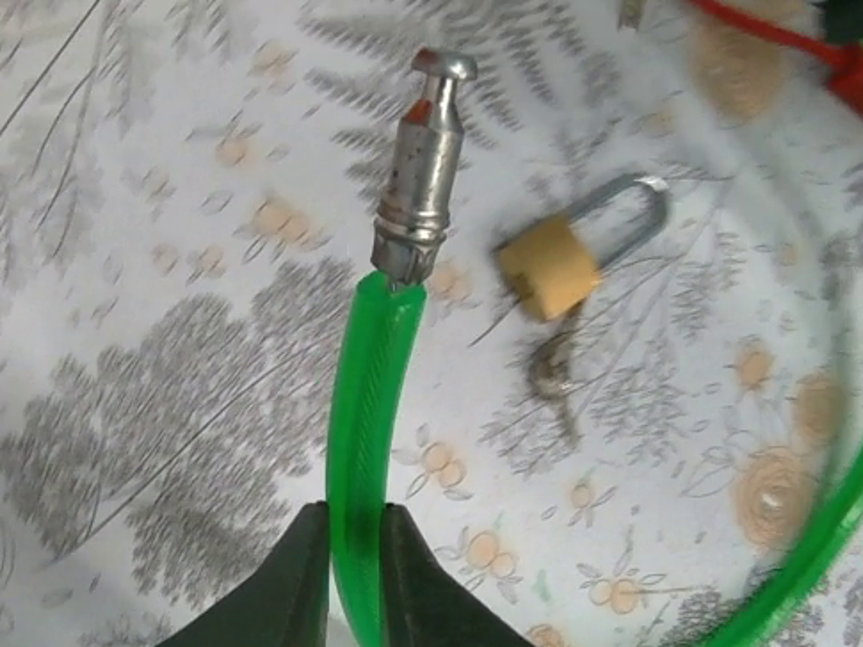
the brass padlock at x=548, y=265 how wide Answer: 2.7 cm
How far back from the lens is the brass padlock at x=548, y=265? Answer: 25.7 cm
